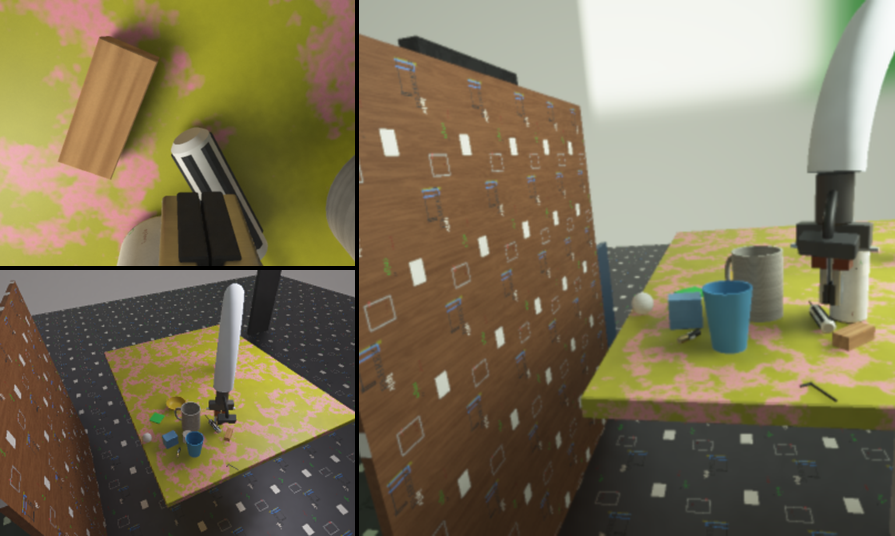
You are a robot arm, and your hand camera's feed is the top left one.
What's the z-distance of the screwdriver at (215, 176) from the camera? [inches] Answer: 5.1
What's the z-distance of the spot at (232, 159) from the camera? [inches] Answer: 5.8
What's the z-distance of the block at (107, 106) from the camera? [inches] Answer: 4.5
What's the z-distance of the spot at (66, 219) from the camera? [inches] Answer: 6.3
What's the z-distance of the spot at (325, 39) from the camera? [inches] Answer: 5.0
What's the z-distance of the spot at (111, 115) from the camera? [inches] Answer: 4.6
